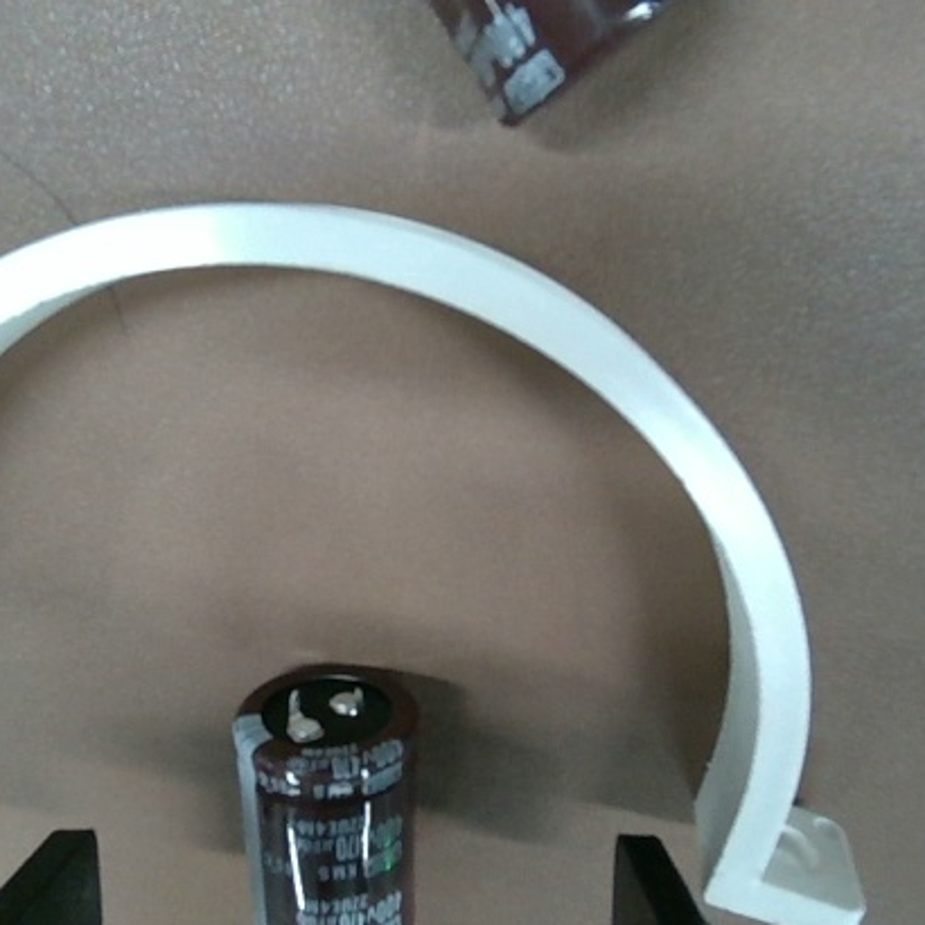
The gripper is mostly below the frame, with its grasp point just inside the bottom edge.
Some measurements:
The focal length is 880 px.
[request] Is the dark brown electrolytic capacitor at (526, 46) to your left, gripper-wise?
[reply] no
